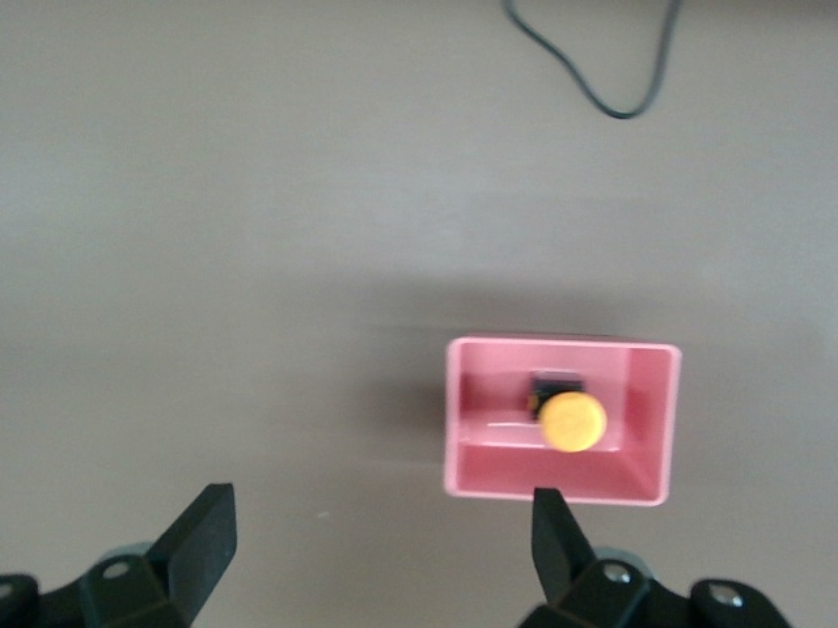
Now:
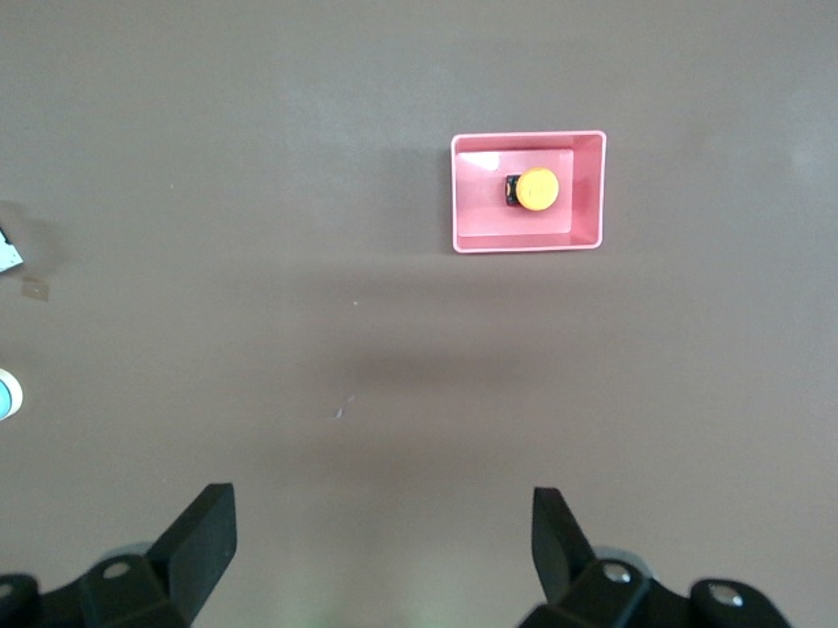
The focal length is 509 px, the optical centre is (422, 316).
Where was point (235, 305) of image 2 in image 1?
[168, 502]
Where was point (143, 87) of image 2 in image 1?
[78, 231]
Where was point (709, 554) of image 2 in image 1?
out of view
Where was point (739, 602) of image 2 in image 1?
on the gripper
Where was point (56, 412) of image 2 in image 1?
out of view
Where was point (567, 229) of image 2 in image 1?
[615, 447]
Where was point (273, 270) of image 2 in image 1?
[218, 464]
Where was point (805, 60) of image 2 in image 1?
out of view
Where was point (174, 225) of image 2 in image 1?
[102, 398]
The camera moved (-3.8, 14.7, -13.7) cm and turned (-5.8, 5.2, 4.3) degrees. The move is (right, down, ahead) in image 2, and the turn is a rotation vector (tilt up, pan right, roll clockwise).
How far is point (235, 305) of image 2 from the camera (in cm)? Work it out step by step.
Same point in image 1: (168, 502)
Lens distortion: small
Corrected for the turn = (168, 502) rotated by (5.8, -5.2, -4.3) degrees = (131, 473)
Shift in y = 473 − 305 = 168 px
Pixels from centre = 473 − 316 = 157 px
Depth = (focal length × move down − pixels from centre × move ahead) ÷ shift = (509 × 14.7 − 157 × (-13.7)) ÷ 168 = (7482.3 − (-2150.9)) ÷ 168 = 9633.2 ÷ 168 = 57.3 cm
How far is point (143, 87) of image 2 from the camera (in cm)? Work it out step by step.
Same point in image 1: (78, 231)
Lens distortion: small
Corrected for the turn = (78, 231) rotated by (5.8, -5.2, -4.3) degrees = (-10, 199)
Shift in x = -10 − 143 = -153 px
Pixels from centre = -10 − 422 = -432 px
Depth = (focal length × move right − pixels from centre × move ahead) ÷ shift = (509 × (-3.8) − (-432) × (-13.7)) ÷ (-153) = (-1934.2 − 5918.4) ÷ (-153) = -7852.6 ÷ (-153) = 51.3 cm
